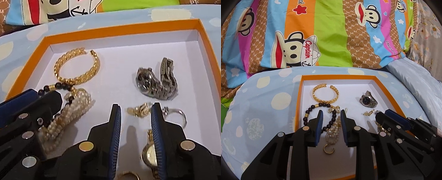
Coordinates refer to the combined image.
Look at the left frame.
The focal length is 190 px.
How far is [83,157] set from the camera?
79mm

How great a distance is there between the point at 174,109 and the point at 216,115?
3.9cm

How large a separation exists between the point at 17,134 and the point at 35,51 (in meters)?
0.160

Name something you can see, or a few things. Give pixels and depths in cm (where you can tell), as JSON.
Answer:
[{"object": "silver ring", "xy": [176, 116]}, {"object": "gold watch", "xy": [149, 154], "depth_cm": 13.2}]

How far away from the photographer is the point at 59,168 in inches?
2.86

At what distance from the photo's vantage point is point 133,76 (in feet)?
0.653

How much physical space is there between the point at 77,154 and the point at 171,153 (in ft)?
0.136

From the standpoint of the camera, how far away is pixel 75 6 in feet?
1.168

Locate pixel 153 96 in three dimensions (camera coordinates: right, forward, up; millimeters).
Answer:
(40, 173, -6)

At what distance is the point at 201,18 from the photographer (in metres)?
0.236

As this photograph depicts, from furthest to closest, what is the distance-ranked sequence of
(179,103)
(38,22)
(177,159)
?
(38,22)
(179,103)
(177,159)

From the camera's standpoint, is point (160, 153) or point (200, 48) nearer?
point (160, 153)

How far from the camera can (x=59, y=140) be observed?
17.0cm

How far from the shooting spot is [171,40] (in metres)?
0.214

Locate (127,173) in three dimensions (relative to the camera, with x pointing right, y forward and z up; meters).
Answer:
(0.012, 0.136, -0.065)

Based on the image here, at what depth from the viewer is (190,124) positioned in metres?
0.147

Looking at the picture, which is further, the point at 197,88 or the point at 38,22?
the point at 38,22

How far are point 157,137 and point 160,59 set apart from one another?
0.133 meters
